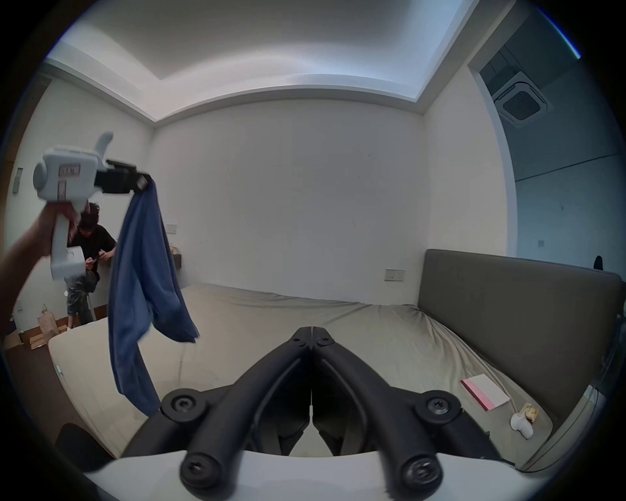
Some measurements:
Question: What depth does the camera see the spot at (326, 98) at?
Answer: ~1.375 m

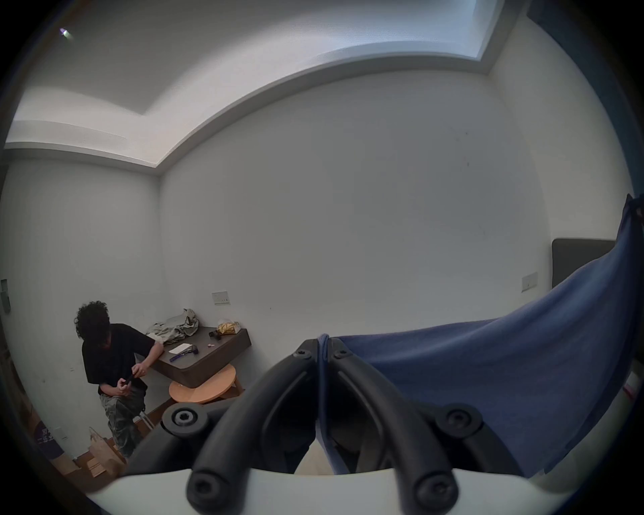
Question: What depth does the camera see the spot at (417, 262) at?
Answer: ~0.910 m

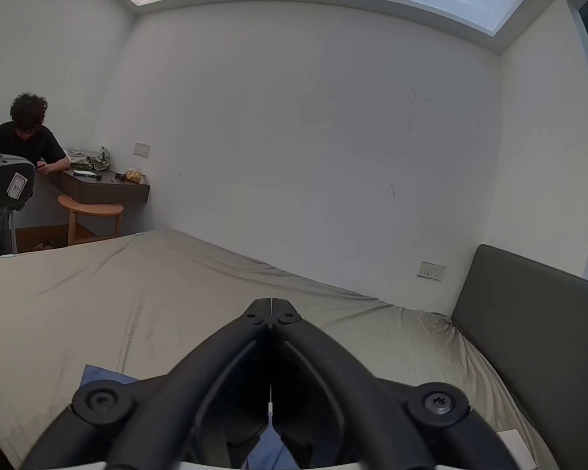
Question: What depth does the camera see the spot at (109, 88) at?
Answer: ~1.561 m

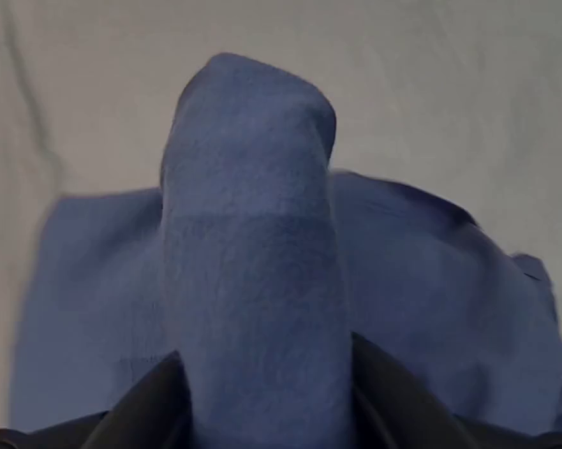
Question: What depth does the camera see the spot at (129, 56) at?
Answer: ~0.260 m

